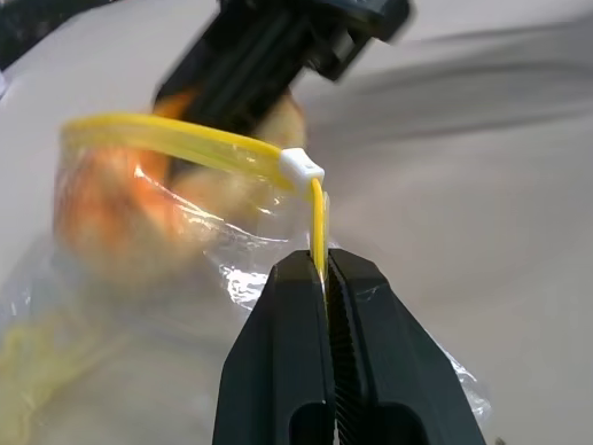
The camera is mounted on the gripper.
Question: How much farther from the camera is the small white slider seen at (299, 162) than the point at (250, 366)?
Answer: 1.2 inches.

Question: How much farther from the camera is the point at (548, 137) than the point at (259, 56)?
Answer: 1.5 inches.

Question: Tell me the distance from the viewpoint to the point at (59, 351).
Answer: Somewhere near 7.0 inches.

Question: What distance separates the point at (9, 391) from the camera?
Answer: It's about 6.7 inches away.

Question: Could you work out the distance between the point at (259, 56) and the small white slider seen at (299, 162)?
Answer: My estimate is 2.7 inches.

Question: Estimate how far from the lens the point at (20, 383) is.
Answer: It's 6.8 inches away.

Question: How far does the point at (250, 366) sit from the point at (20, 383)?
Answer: The distance is about 6.1 inches.

